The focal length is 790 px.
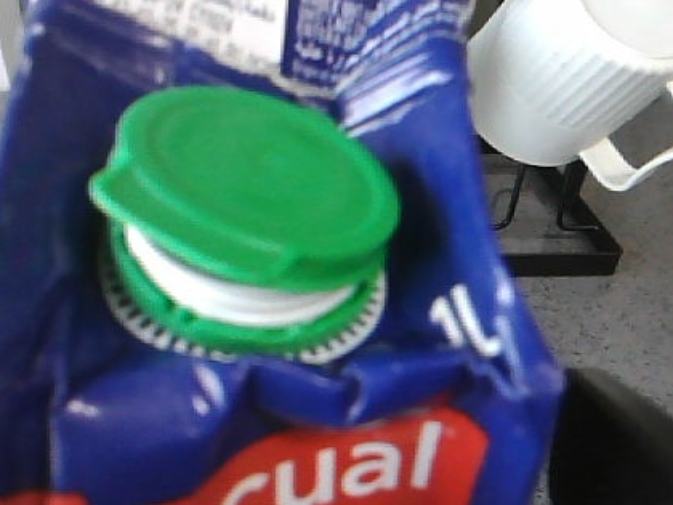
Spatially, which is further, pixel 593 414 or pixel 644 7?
pixel 644 7

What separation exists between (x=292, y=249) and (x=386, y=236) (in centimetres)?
1.1

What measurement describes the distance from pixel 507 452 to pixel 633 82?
0.261 metres

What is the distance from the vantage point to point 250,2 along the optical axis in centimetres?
11.2

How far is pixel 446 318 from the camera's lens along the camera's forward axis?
0.079 m

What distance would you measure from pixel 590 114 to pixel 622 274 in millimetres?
109

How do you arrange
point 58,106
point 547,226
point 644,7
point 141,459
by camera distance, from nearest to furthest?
point 141,459, point 58,106, point 644,7, point 547,226

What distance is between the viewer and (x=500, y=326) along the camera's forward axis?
0.074 m

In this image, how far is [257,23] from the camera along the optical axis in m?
0.110

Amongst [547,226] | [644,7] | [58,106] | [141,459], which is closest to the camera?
[141,459]

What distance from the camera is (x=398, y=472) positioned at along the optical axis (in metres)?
0.079

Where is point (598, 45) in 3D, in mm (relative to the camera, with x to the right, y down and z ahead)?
(98, -77, 296)

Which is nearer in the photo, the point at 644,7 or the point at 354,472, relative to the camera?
the point at 354,472

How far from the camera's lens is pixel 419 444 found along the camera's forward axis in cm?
7.8

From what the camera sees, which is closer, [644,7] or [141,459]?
[141,459]

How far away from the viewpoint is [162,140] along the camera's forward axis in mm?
86

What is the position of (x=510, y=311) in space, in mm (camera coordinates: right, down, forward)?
(16, 5, 73)

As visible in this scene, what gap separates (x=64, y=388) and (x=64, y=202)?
2.2 centimetres

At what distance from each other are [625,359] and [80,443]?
12.68 inches

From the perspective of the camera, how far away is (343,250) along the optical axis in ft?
0.256

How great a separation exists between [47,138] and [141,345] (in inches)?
1.14

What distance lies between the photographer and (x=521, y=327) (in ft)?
0.240

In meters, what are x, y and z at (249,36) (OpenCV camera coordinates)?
(-0.012, -0.030, 0.109)
